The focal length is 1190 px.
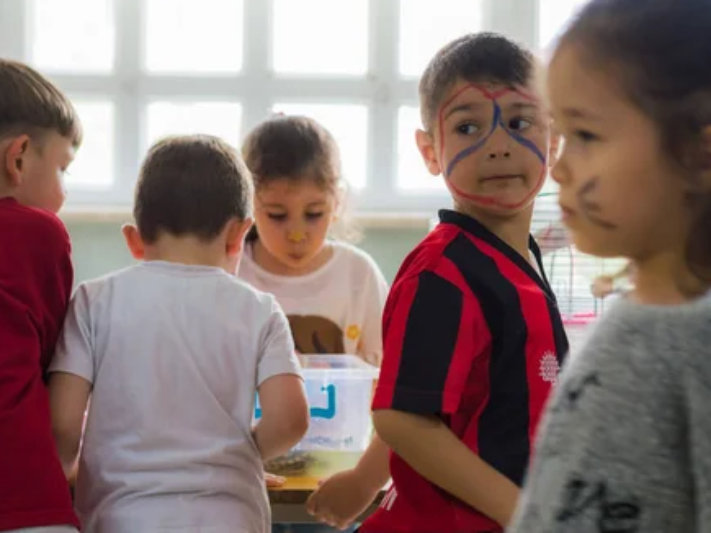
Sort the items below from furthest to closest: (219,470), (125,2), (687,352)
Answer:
(125,2) → (219,470) → (687,352)

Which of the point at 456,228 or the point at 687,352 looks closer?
the point at 687,352

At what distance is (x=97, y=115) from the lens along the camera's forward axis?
4.00 m

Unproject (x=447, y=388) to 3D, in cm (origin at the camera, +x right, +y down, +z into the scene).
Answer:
(11, 14, 141)

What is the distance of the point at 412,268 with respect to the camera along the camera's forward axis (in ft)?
4.98

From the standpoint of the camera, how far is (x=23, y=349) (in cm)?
166

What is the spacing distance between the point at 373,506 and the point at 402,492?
0.33m

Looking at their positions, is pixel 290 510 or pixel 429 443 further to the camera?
pixel 290 510

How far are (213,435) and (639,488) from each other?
908 millimetres

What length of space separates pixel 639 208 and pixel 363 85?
3.13 meters

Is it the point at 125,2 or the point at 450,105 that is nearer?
the point at 450,105

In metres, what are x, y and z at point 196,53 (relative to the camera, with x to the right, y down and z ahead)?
(-0.54, -0.72, 4.02)

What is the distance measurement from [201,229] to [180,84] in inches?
90.0

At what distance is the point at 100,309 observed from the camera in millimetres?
1719

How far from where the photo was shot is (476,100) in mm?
1609

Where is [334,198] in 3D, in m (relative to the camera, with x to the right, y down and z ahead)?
(-0.05, -0.15, 2.71)

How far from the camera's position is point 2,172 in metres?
1.83

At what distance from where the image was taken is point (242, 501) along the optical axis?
5.55 ft

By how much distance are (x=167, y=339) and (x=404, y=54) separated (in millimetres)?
2515

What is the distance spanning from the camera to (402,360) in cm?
143

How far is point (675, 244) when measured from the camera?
943 mm

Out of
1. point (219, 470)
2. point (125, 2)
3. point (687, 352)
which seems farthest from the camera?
point (125, 2)

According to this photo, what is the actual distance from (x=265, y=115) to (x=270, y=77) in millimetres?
129
